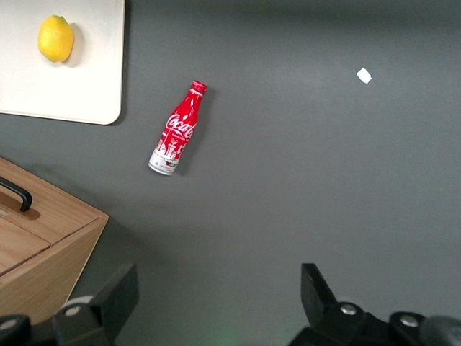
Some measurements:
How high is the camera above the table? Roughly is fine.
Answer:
approx. 567 mm
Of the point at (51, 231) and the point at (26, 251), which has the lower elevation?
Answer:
the point at (51, 231)
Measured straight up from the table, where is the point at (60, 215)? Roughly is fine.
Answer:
approx. 91 mm
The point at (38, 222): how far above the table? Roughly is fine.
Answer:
approx. 140 mm
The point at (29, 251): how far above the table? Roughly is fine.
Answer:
approx. 208 mm
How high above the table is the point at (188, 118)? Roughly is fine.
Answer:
approx. 43 mm
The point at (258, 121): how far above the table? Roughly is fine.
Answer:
approx. 0 mm
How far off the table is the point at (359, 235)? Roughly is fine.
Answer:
approx. 0 mm
